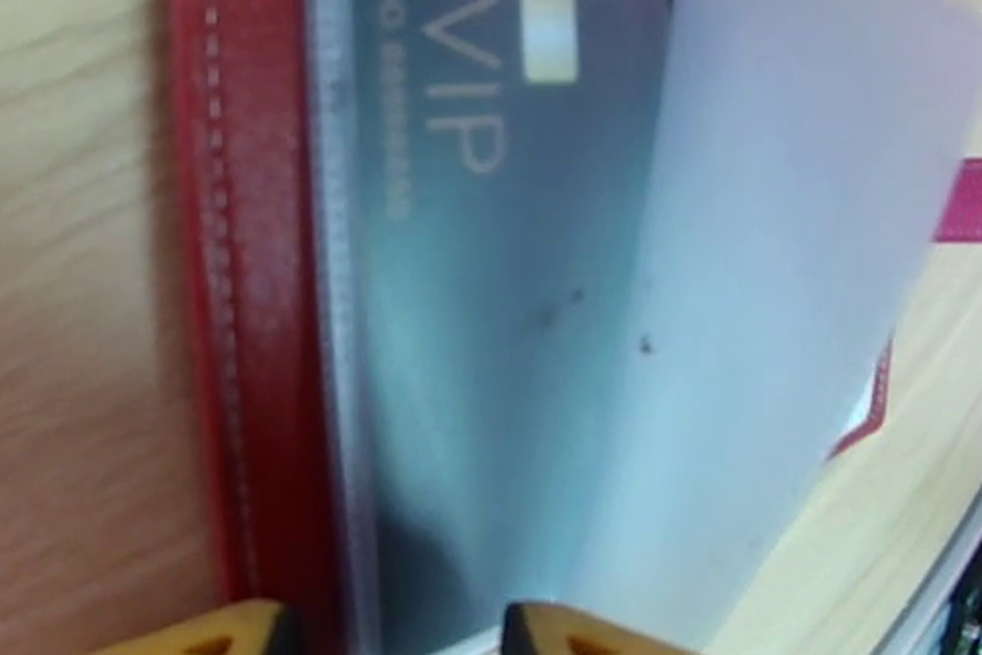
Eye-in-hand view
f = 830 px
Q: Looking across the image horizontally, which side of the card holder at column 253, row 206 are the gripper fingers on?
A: Right.
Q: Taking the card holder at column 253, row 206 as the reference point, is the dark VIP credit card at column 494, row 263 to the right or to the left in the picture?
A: Right.
